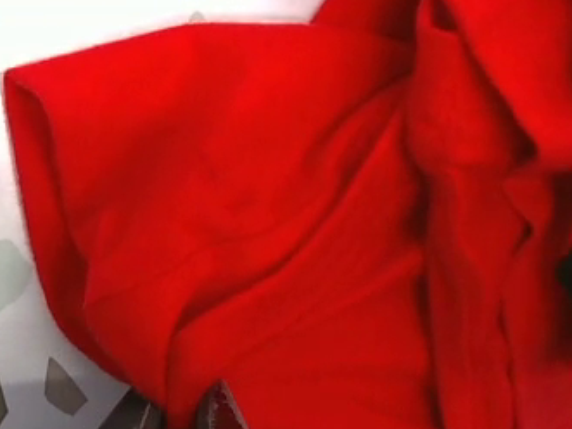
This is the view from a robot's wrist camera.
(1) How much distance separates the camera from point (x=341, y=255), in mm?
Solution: 151 mm.
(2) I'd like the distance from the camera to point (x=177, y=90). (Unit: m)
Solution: 0.137 m.
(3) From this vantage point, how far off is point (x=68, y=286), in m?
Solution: 0.130 m.
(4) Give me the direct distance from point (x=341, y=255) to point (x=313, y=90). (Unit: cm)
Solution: 3.6 cm.
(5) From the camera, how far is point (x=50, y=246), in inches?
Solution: 5.0 in.
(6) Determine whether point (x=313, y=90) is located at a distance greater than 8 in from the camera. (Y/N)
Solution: N.
